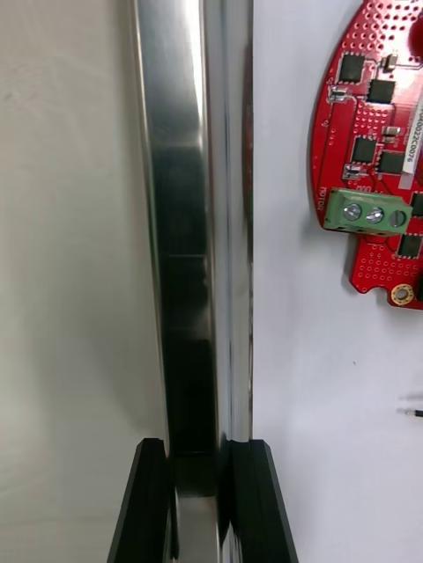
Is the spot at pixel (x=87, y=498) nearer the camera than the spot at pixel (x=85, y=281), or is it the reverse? the spot at pixel (x=85, y=281)
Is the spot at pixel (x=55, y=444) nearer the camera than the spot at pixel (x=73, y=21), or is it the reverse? the spot at pixel (x=73, y=21)
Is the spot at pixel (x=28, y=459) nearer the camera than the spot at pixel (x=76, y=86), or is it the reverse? the spot at pixel (x=76, y=86)
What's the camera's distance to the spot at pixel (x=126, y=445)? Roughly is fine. 111 mm
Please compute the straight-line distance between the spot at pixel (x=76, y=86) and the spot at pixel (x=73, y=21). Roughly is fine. 13 mm
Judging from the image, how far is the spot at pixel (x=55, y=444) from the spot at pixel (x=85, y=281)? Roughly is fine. 55 mm
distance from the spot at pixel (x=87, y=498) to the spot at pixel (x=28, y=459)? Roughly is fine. 24 mm
